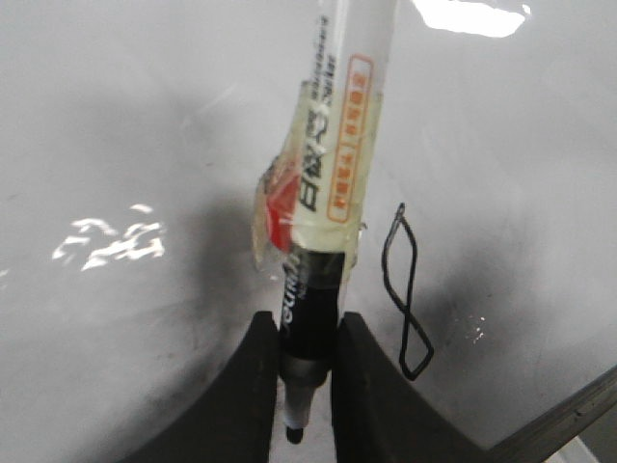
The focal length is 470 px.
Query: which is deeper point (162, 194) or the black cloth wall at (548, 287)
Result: not in frame
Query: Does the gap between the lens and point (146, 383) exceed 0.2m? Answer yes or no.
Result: no
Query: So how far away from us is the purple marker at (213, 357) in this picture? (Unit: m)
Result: purple marker not found
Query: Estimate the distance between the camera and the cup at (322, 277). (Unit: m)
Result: no cup in this image
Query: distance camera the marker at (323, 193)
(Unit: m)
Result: 0.095
